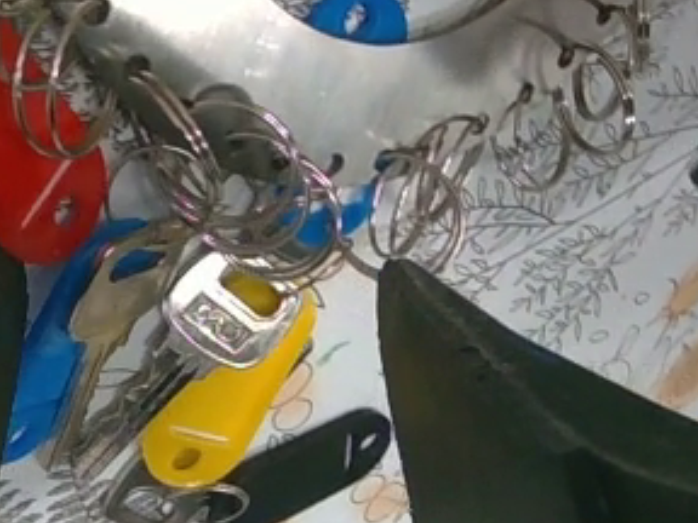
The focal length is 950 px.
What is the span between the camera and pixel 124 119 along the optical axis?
0.143 metres

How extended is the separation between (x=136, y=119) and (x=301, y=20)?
3.3 centimetres

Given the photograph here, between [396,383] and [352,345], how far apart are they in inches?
2.65

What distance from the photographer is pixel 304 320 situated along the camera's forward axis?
0.182 m

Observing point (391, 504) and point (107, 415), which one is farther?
point (391, 504)

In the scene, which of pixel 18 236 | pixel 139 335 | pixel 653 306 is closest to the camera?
pixel 18 236

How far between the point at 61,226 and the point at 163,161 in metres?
0.020

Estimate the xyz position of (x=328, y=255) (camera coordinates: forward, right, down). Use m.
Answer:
(0.172, -0.004, -0.001)

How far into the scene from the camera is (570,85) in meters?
0.203

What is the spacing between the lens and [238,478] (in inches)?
7.98

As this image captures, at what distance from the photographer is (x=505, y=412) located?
0.092 metres

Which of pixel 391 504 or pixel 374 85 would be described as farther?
pixel 391 504

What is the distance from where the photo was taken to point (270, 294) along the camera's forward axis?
16.8 centimetres

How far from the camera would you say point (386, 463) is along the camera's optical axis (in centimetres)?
23.7

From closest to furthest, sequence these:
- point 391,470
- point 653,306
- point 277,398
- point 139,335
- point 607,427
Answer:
1. point 607,427
2. point 139,335
3. point 277,398
4. point 391,470
5. point 653,306

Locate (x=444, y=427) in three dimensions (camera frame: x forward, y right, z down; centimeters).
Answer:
(11.2, 1.0, 1.8)

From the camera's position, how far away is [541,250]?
0.228m

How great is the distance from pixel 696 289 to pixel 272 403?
13.8 cm

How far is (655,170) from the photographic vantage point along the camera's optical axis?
0.238 meters

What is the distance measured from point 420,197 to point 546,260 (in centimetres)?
5.1

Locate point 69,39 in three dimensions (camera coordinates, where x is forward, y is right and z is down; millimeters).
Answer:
(128, -39, -31)

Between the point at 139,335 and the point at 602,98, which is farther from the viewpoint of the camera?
the point at 602,98

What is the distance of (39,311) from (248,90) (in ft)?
0.160
